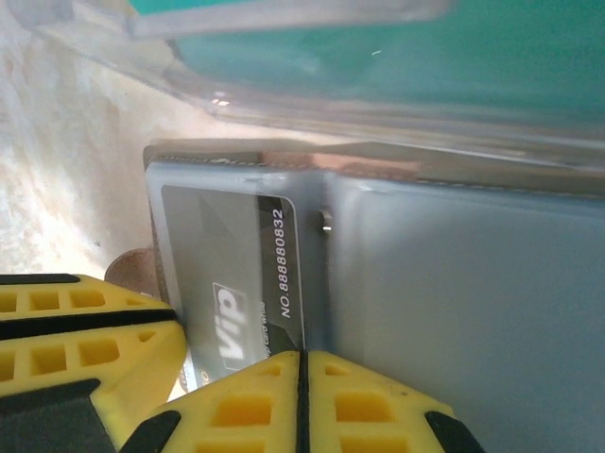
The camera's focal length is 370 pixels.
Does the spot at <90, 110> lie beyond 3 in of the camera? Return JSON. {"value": true}
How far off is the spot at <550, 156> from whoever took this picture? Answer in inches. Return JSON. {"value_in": 2.3}
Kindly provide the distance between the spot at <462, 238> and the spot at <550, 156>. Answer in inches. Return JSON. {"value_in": 0.7}
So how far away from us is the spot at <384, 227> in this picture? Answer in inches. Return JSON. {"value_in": 3.0}
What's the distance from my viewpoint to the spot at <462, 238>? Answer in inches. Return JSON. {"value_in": 2.6}
